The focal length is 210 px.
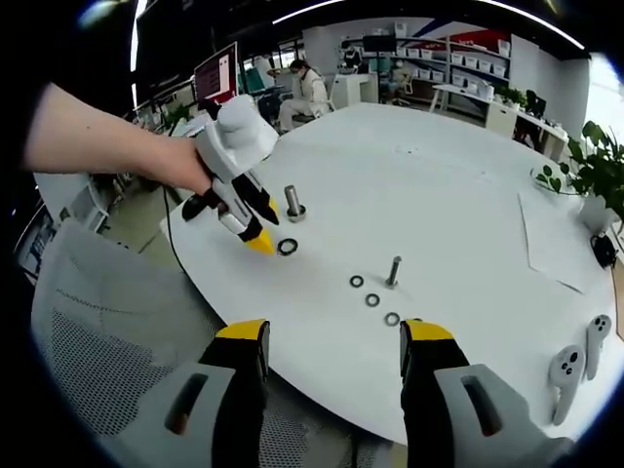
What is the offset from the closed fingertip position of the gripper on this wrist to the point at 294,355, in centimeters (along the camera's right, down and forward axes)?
(-4.9, 9.2, 8.5)

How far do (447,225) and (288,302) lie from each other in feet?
0.955

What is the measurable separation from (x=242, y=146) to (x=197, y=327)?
35.6 centimetres

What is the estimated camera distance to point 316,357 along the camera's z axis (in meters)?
0.210

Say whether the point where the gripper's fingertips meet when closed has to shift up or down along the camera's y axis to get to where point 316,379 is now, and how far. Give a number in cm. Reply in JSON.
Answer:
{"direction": "down", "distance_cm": 11.1}

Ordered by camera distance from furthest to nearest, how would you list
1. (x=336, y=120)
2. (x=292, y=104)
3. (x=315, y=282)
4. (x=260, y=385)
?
1. (x=292, y=104)
2. (x=336, y=120)
3. (x=315, y=282)
4. (x=260, y=385)

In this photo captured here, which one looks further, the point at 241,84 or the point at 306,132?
the point at 241,84

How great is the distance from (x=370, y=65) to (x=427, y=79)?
176.5 centimetres

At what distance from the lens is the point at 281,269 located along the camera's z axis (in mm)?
305

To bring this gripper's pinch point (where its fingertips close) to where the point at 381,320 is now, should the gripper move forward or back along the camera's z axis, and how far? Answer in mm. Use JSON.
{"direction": "forward", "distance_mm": 104}

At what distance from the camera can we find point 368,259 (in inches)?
11.73

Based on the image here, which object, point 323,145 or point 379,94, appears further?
point 379,94

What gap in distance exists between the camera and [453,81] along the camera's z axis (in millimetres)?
3254

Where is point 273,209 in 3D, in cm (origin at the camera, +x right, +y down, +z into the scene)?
(-8.2, -3.6, 31.2)

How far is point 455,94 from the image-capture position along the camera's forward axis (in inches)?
134.80

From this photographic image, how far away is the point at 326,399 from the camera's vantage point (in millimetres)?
172

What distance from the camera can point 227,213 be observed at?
0.217 m

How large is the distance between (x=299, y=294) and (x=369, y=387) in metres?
0.153

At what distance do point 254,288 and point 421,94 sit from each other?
5.656 m

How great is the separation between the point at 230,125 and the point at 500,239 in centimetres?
43.9

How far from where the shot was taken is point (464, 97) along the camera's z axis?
10.902ft

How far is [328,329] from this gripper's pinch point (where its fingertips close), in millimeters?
123

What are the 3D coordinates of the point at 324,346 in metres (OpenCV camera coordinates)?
(-0.003, 0.136, 0.218)

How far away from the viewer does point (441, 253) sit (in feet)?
0.932

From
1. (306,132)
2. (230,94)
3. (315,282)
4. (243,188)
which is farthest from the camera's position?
(306,132)

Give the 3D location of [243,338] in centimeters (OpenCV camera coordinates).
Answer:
(-3.9, 5.0, 8.2)

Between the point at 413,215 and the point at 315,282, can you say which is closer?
the point at 315,282
